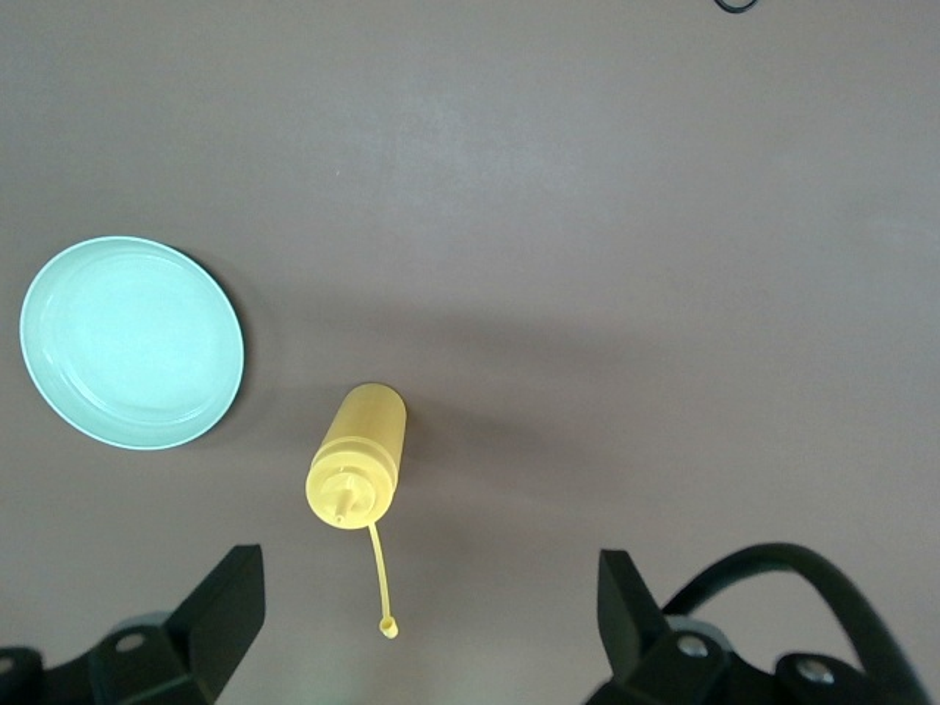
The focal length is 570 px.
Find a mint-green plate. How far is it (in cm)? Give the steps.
Pixel: (132, 341)
Endpoints: (50, 261), (214, 425)
Size in the image = √((214 - 50)² + (425 - 261)²) = 232 px
Physical size ≈ 19.9 cm
Depth = focal length · physical size / size in the image = 570 · 19.9 / 232 = 48.9 cm
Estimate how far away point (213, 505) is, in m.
0.576
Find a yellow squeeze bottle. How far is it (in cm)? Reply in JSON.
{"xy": [354, 469], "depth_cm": 40.6}
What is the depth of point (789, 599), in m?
0.618
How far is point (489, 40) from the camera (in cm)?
48.5
